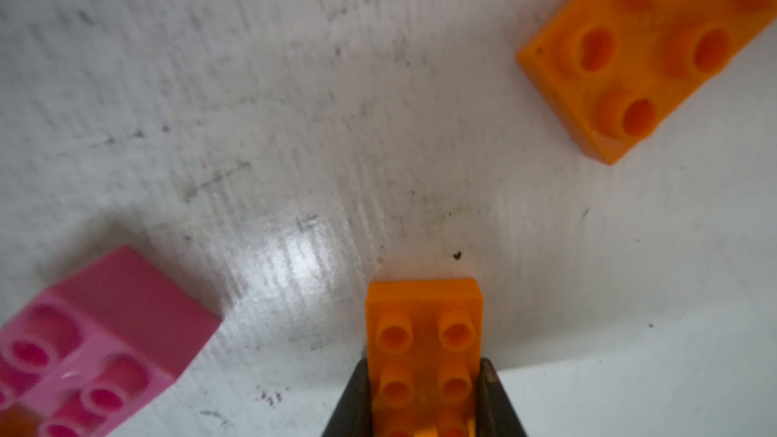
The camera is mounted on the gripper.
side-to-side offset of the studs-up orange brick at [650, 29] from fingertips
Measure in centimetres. It's 4.8 cm right.
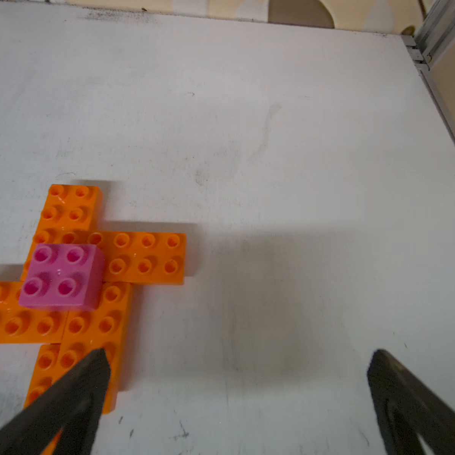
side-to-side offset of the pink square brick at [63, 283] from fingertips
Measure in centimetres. It's 10.2 cm left.
